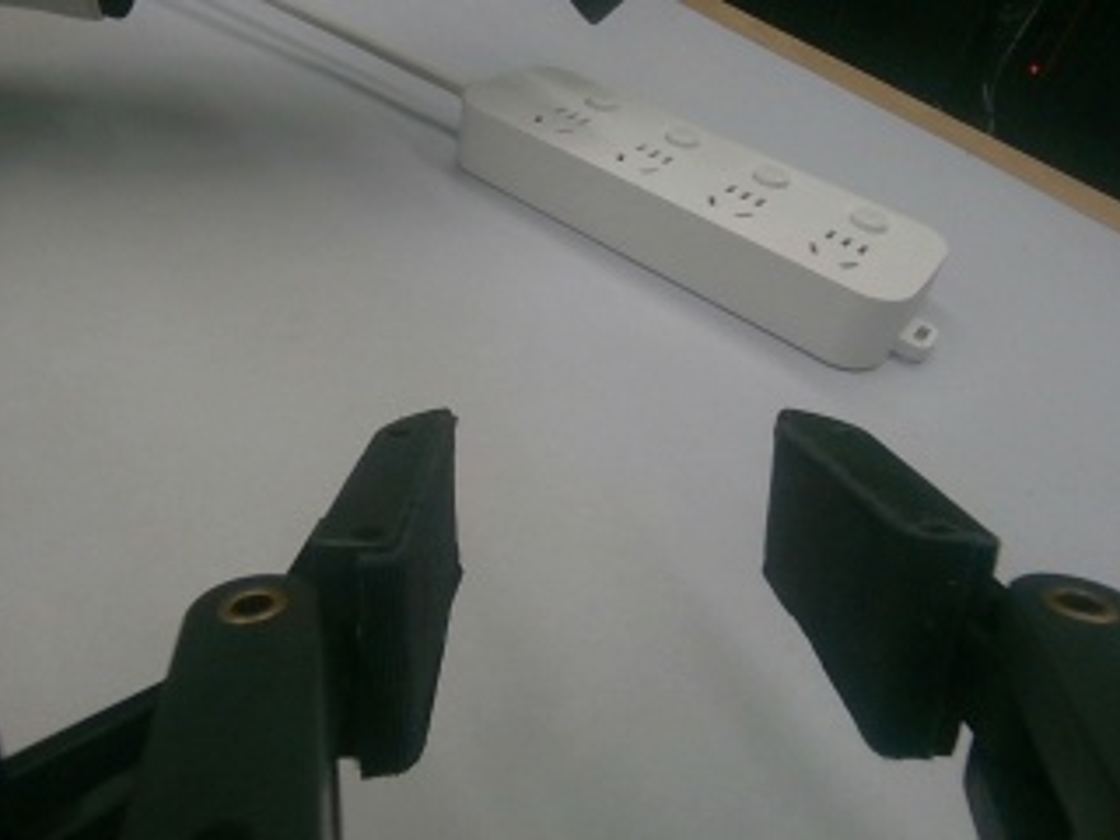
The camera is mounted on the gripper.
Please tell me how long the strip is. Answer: approx. 0.193 meters
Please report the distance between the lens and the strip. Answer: approx. 0.288 meters
